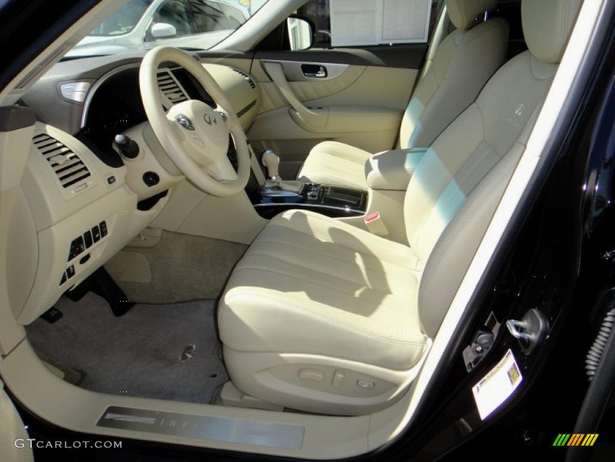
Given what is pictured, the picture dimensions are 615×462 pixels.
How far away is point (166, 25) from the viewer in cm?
226

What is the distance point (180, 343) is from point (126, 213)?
561 millimetres

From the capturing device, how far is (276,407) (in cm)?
122

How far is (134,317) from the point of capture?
1.78m

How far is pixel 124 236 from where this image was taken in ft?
4.52

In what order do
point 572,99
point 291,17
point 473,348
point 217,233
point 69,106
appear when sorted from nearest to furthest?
1. point 572,99
2. point 473,348
3. point 69,106
4. point 217,233
5. point 291,17

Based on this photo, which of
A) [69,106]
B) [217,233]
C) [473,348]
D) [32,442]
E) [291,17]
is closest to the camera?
[473,348]

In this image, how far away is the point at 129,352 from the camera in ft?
5.34

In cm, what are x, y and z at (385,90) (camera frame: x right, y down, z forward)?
(43, -77, 264)

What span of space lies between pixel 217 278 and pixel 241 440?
86 cm

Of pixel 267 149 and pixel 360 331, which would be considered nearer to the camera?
pixel 360 331

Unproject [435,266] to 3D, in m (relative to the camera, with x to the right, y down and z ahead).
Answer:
(0.26, 0.07, 0.97)

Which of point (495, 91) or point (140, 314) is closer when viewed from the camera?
point (495, 91)

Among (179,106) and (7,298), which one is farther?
(179,106)

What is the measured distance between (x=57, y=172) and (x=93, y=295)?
832 mm

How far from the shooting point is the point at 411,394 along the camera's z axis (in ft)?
3.33

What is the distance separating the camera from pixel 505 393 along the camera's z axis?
2.69 ft

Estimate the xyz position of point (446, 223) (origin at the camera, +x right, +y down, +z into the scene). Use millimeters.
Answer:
(344, -19, 1188)

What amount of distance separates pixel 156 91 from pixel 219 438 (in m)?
0.82

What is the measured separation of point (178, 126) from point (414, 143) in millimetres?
1061

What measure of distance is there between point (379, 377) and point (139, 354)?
3.01 ft

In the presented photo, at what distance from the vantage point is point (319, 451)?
3.37 feet

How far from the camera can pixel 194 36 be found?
2.52 metres
